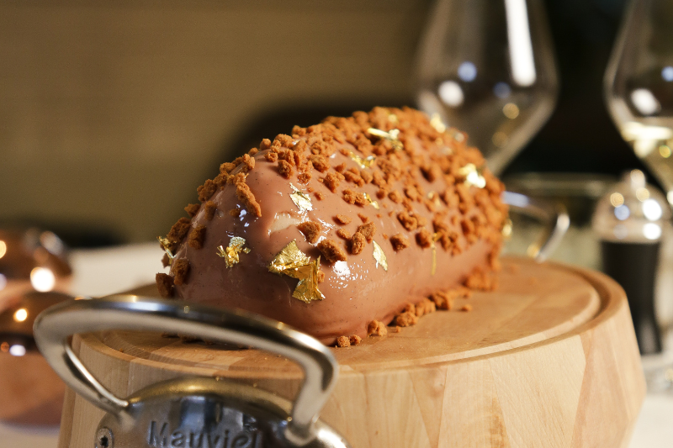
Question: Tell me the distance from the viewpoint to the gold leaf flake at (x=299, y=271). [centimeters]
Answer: Roughly 41.7 cm.

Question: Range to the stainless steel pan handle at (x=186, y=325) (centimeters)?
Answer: The camera is 33.7 cm from the stainless steel pan handle at (x=186, y=325).

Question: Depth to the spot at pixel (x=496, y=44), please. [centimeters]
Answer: Somewhere near 79.6 cm.

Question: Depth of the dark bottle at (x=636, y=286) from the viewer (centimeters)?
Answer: About 67.7 cm.

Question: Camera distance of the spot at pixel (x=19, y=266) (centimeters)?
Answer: Roughly 65.9 cm.

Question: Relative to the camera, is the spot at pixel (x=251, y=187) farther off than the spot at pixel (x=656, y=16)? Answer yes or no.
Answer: No.

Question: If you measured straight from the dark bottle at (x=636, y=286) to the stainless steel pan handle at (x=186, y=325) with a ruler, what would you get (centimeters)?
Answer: Best guess: 42.3 cm.

